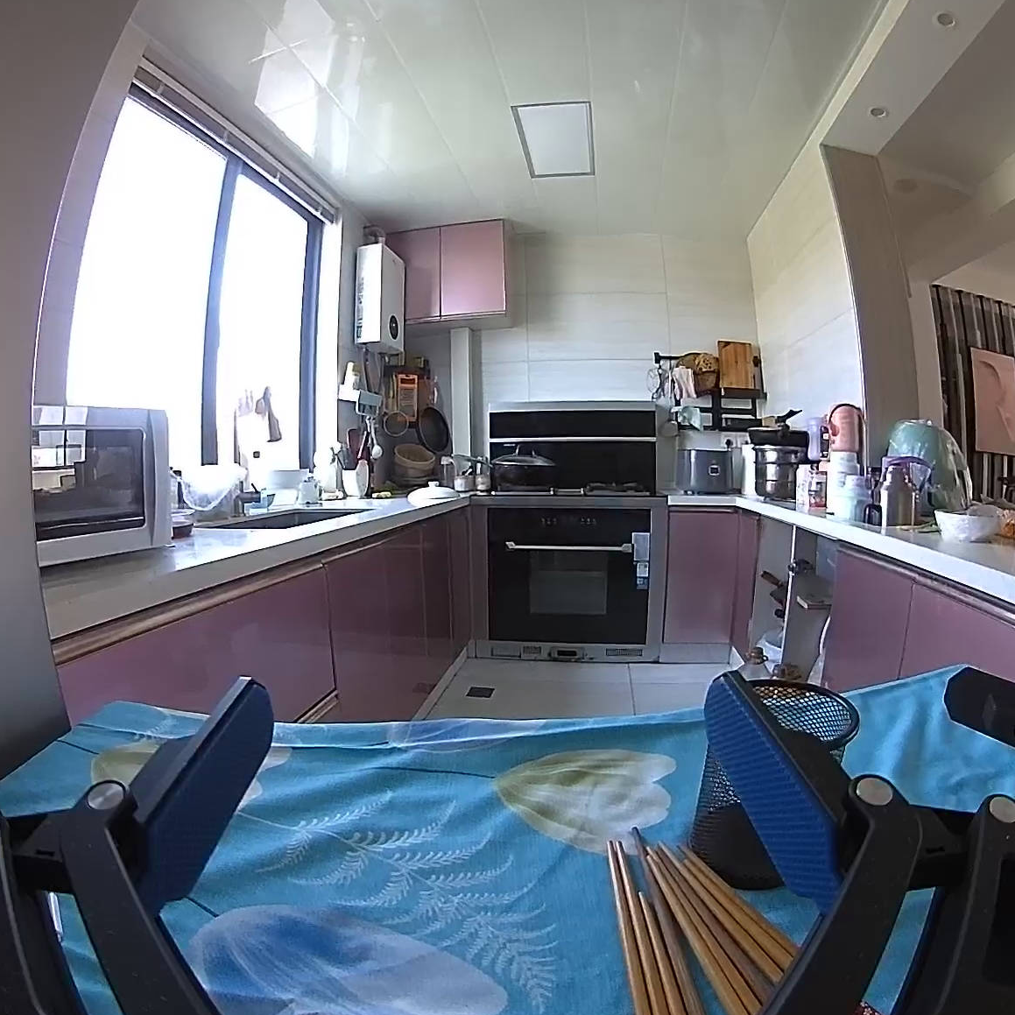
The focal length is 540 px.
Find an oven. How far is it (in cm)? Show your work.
Location: (572, 572)
Opposite edges: (482, 574), (659, 581)
Size in pixels = √((659 − 482)² + (581 − 574)²) = 177 px
True size ≈ 83.1 cm
Distance from the camera = focal length × true size / size in pixels = 540 × 83.1 / 177 = 253.5 cm
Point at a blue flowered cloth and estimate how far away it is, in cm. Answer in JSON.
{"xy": [397, 919], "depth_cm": 22.0}
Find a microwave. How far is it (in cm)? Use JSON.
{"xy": [100, 473], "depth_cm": 70.7}
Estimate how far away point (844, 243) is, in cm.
144.1
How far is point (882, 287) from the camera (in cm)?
143.1
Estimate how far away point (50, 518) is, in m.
0.626
